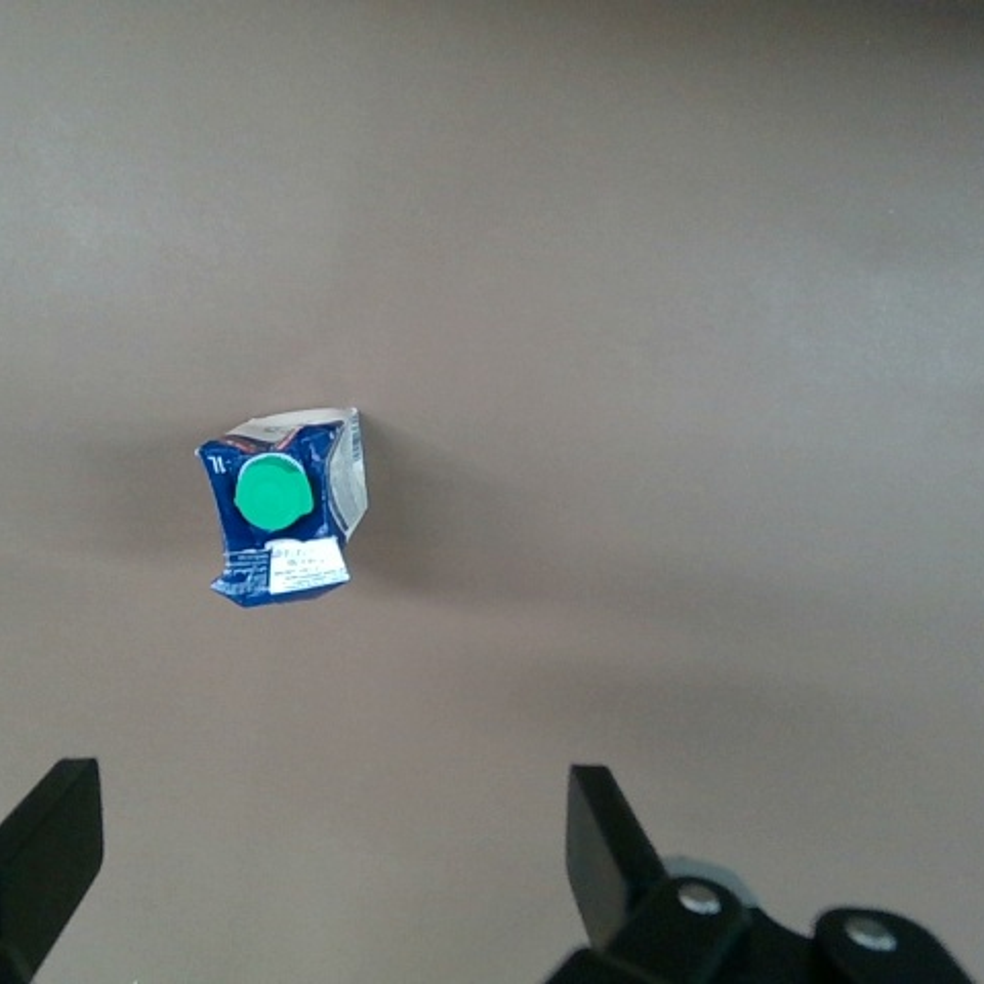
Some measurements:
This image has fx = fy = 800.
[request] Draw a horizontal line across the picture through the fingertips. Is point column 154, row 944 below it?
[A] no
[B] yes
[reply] B
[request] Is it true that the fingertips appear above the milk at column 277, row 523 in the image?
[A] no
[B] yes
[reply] A
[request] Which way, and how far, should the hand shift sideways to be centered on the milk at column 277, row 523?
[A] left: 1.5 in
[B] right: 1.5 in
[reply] A
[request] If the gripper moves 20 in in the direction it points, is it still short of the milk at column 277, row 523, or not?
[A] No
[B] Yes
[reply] A
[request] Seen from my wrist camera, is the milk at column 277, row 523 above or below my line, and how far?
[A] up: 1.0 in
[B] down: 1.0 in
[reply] A
